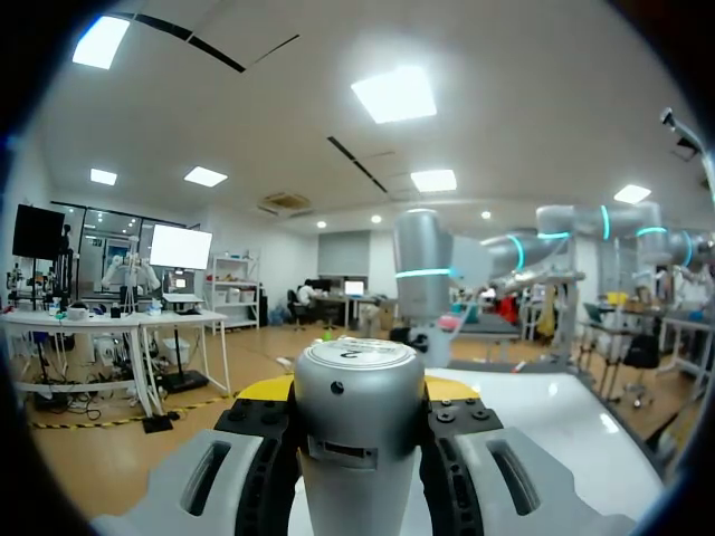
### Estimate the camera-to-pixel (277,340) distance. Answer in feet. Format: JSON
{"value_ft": 12.7}

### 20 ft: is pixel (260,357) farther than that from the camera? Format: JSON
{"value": false}

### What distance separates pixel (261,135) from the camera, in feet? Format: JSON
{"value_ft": 7.0}

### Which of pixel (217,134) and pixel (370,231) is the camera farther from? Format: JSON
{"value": "pixel (370,231)"}

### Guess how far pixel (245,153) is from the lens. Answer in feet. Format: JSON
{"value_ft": 8.1}

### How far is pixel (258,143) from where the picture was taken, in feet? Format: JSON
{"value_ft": 7.5}

